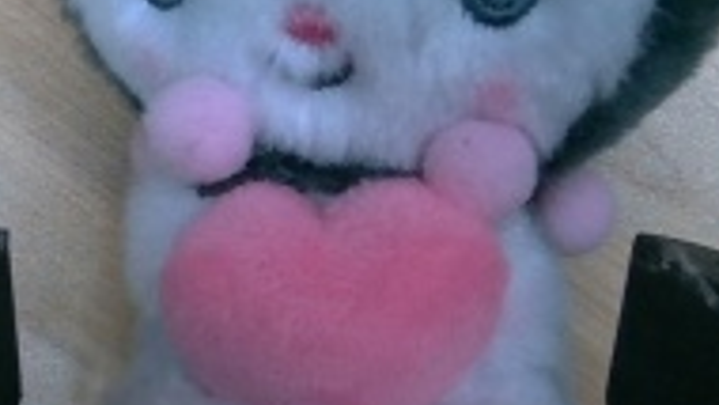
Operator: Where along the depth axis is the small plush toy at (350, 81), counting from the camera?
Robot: approximately 76 millimetres
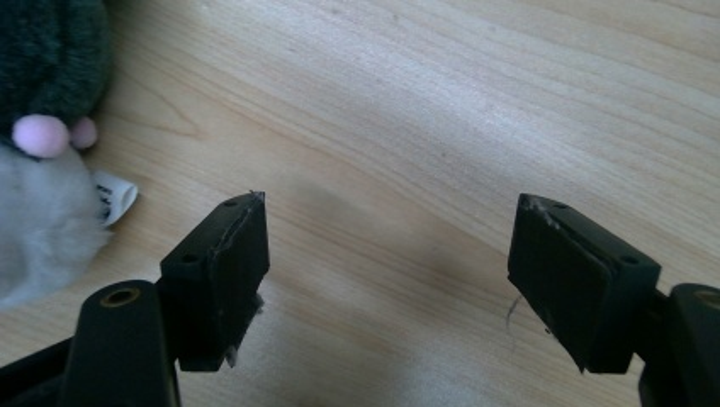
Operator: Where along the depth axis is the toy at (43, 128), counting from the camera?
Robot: approximately 86 millimetres
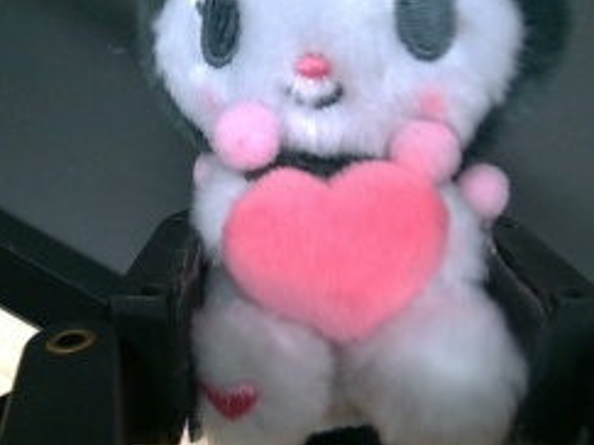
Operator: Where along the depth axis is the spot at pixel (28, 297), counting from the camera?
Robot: approximately 110 millimetres
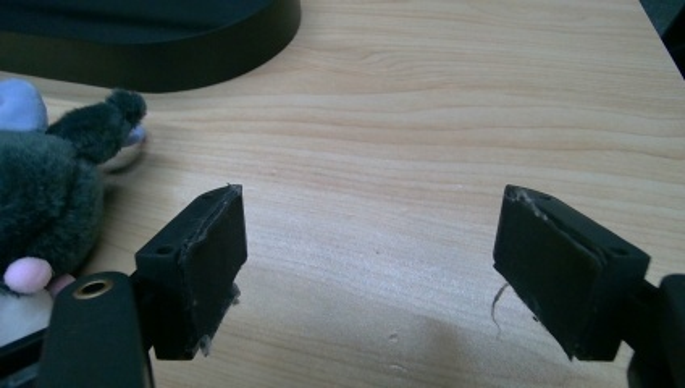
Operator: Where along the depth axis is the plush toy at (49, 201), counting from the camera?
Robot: approximately 106 millimetres
